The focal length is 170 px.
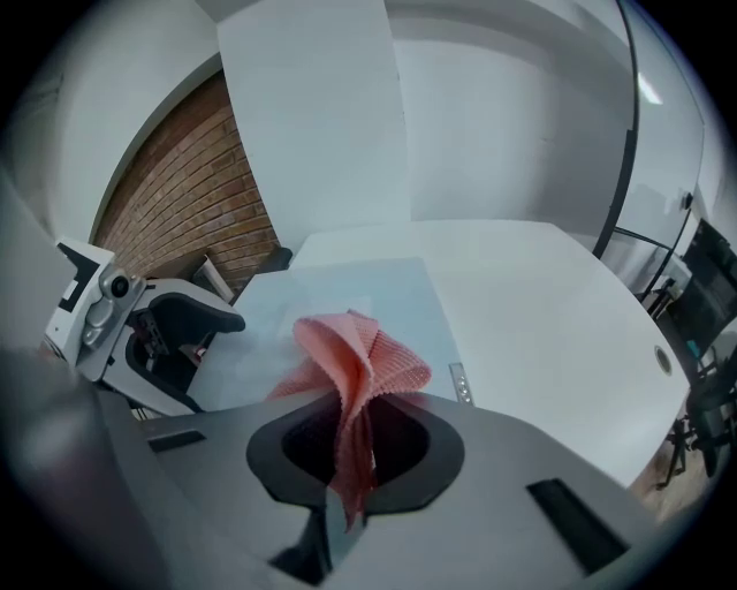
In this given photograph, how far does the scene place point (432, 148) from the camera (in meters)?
0.447

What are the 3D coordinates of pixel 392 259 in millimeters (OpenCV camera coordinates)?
(30, -46, 216)

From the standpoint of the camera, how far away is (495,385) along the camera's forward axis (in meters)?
0.145

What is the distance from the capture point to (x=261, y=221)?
646 millimetres

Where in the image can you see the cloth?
(351,356)

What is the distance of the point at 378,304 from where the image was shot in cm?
16.5

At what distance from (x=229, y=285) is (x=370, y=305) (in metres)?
1.133

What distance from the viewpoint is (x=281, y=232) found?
19.37 inches

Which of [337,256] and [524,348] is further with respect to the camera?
[337,256]

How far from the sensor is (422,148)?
45.0 cm

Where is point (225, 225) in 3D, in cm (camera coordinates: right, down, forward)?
(-67.1, -33.1, 64.2)

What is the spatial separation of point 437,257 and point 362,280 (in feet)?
0.636

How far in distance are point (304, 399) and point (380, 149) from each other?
0.474 meters

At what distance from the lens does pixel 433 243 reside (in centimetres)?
35.7

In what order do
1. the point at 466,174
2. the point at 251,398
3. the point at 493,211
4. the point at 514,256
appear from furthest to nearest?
the point at 493,211 → the point at 466,174 → the point at 514,256 → the point at 251,398

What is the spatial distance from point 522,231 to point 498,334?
0.392m

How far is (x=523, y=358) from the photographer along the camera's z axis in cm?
15.4

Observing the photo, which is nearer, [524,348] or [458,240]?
[524,348]
